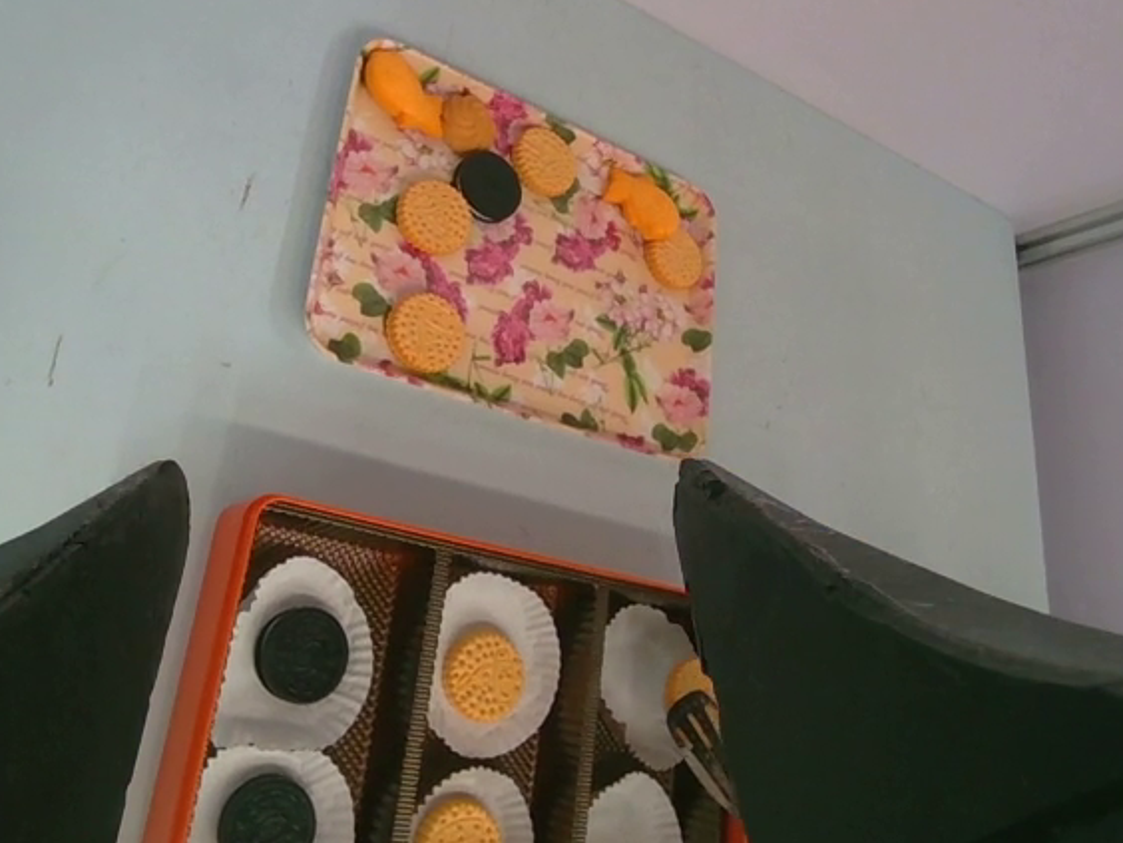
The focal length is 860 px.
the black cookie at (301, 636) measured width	4.6 cm
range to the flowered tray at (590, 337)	57.3 cm
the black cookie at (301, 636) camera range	42.7 cm
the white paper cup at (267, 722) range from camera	41.2 cm
